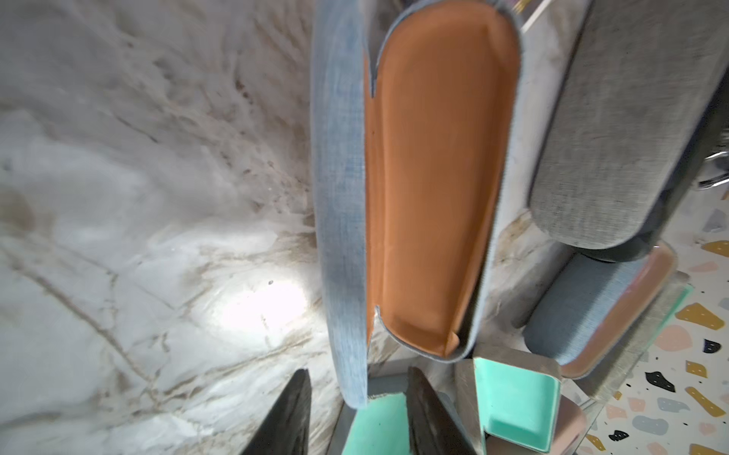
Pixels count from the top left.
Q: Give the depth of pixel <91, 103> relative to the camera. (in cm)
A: 7.7
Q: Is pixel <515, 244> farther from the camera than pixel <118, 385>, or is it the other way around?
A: pixel <515, 244>
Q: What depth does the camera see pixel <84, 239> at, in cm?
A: 8.8
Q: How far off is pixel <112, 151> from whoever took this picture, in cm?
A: 8.3
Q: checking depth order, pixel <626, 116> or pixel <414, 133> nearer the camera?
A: pixel <414, 133>
